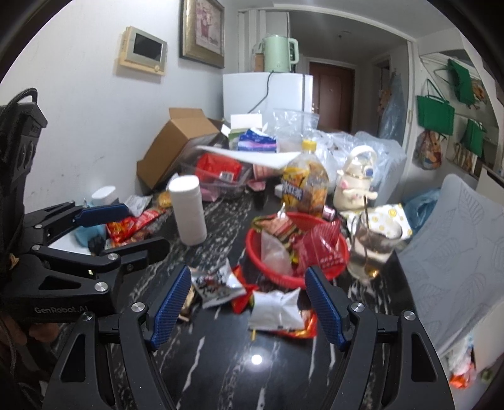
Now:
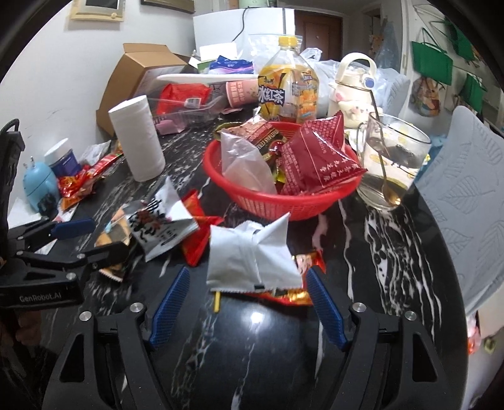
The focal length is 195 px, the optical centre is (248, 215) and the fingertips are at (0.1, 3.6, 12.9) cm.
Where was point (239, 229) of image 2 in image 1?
[270, 295]
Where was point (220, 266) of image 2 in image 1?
[259, 316]
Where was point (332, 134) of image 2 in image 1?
[330, 237]
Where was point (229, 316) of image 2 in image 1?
[260, 343]
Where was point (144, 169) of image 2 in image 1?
[192, 237]
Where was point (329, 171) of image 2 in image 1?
[325, 262]
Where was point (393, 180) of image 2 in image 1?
[373, 258]
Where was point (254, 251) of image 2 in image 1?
[280, 309]
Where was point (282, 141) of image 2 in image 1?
[298, 233]
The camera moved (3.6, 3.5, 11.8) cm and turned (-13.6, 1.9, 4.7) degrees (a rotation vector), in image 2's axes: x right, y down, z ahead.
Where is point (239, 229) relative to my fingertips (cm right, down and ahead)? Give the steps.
In image 1: (270, 295)
Lens distortion: too large to triangulate
Estimated depth ≈ 14.9 cm
Right of the camera = (x - centre x) · depth / focal length = (239 - 248) · 14.9 / 195 = -0.7 cm
Down from the camera = (y - centre y) · depth / focal length = (229 - 215) · 14.9 / 195 = 1.1 cm
From the fingertips = (right, down, depth) - fingertips = (-0.7, 1.1, 14.9) - (0.1, 3.6, 12.9) = (-0.8, -2.5, 2.0) cm
Between the fingers? no
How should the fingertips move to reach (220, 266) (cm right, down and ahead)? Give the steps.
In image 1: (259, 316)
Lens distortion: too large to triangulate
Estimated depth ≈ 14.1 cm
Right of the camera = (x - centre x) · depth / focal length = (220 - 248) · 14.1 / 195 = -2.0 cm
Down from the camera = (y - centre y) · depth / focal length = (266 - 215) · 14.1 / 195 = 3.7 cm
From the fingertips = (right, down, depth) - fingertips = (-2.0, 3.7, 14.1) - (0.1, 3.6, 12.9) = (-2.1, 0.1, 1.2) cm
Between the fingers? maybe
